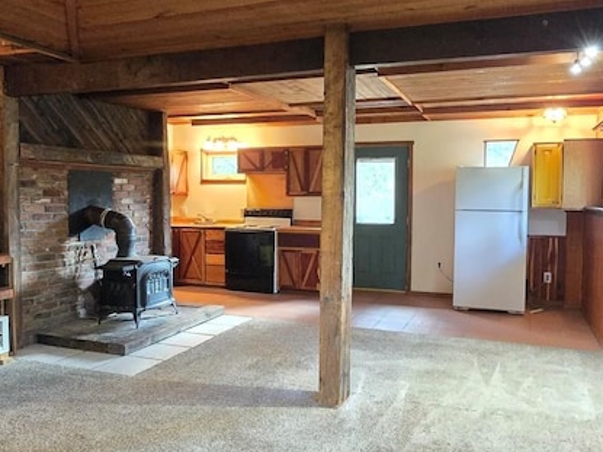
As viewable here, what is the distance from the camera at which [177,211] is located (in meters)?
8.11

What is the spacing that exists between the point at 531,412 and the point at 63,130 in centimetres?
455

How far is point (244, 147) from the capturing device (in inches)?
291

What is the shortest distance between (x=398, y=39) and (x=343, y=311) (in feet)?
5.63

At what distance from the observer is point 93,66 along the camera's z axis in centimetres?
386

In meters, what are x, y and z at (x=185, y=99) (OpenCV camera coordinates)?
(-1.22, -1.33, 5.30)

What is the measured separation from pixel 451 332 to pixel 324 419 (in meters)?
2.29

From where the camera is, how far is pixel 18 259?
4.39 metres

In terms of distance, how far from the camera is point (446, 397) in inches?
129

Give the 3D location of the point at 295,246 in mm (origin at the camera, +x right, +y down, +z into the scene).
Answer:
(-74, 276, 6890)

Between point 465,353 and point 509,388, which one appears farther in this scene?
point 465,353

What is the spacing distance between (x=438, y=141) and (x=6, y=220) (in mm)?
4835

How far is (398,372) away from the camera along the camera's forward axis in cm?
375

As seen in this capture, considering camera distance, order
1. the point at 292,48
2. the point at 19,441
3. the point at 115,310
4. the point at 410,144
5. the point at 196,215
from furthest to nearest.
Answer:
1. the point at 196,215
2. the point at 410,144
3. the point at 115,310
4. the point at 292,48
5. the point at 19,441

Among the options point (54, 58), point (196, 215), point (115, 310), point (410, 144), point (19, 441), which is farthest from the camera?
point (196, 215)

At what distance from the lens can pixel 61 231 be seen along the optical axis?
15.9 ft

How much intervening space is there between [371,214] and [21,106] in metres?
4.27

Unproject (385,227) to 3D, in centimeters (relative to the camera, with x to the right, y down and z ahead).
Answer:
(114, 2, 675)

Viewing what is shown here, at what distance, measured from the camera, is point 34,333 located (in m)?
4.55

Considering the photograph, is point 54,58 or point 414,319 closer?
point 54,58

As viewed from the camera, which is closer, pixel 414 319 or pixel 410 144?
pixel 414 319

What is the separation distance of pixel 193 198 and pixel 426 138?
3.70m

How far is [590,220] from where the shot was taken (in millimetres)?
5325
